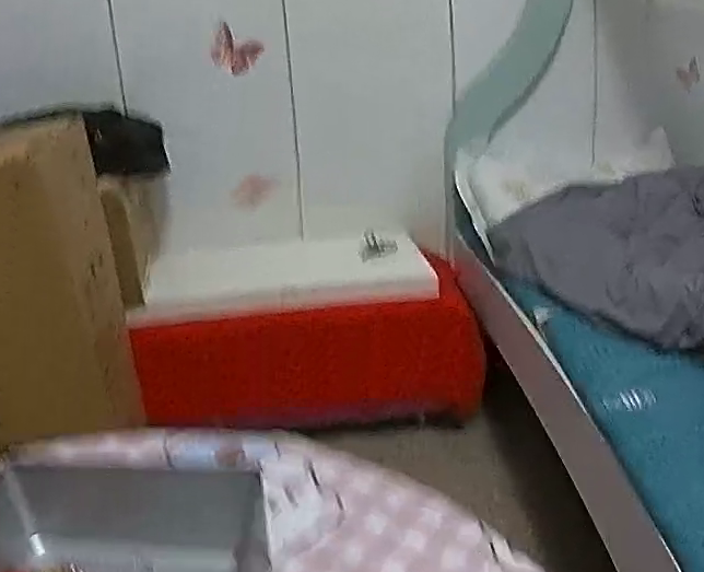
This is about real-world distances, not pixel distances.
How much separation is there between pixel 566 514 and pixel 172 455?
113.3 cm

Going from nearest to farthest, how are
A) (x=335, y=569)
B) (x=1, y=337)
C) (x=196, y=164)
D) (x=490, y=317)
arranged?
(x=335, y=569), (x=1, y=337), (x=490, y=317), (x=196, y=164)

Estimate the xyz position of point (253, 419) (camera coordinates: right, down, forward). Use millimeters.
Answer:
(-219, 296, 1473)

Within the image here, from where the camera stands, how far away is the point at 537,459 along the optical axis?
1491 mm

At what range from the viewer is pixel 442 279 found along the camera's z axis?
5.084 ft

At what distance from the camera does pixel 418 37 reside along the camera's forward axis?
5.070 ft

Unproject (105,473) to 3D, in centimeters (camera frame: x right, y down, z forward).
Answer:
(-12.3, 9.3, 31.4)

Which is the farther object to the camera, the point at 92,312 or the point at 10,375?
the point at 92,312

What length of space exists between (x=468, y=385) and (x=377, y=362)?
230mm

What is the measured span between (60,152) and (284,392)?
0.73 meters

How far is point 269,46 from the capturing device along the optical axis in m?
1.51

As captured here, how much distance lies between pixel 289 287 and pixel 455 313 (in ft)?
1.18

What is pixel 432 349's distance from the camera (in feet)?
4.82

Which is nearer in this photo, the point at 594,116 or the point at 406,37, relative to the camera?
the point at 406,37

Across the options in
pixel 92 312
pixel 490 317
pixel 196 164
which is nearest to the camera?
pixel 92 312

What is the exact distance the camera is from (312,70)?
1.54 m

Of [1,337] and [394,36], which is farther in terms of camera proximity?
[394,36]

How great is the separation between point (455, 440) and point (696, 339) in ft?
2.25

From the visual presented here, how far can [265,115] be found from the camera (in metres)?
1.57

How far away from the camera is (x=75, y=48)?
56.07 inches

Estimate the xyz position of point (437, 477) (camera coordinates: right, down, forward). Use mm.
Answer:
(198, 407, 1438)

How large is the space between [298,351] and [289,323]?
0.235 feet

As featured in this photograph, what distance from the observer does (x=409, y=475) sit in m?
1.45
